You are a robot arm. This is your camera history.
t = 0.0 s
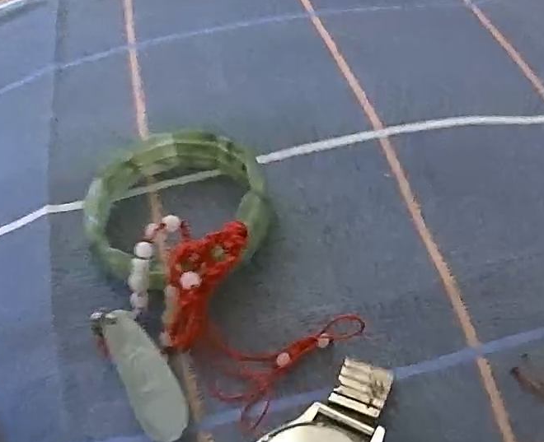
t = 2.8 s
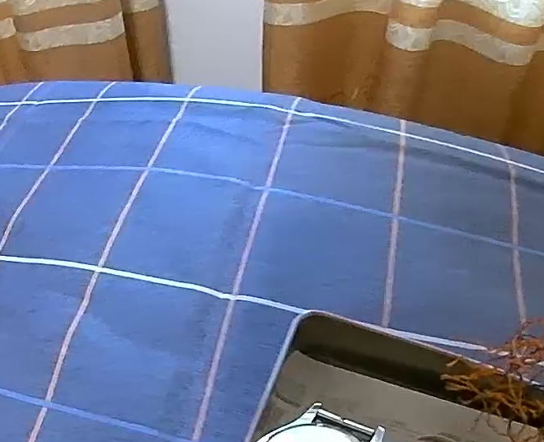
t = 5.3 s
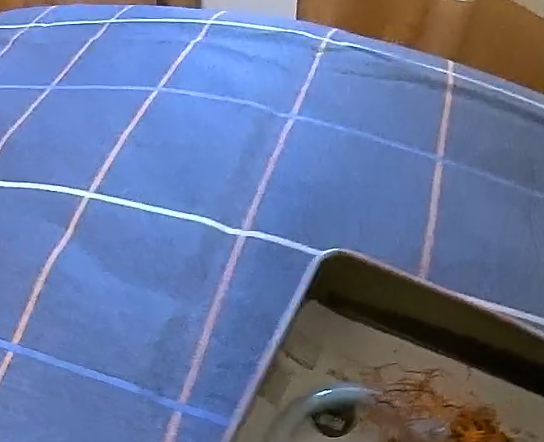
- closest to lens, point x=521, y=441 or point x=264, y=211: point x=521, y=441
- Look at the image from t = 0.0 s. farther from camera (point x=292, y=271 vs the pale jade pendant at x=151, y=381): point x=292, y=271
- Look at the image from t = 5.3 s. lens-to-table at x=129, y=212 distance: 26.2 centimetres
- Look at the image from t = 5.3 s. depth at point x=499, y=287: 23.9 centimetres
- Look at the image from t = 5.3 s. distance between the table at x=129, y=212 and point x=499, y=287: 19.4 centimetres
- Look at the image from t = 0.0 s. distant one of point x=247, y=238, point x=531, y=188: point x=531, y=188
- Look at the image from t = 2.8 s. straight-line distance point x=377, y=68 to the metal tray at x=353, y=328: 56.7 centimetres
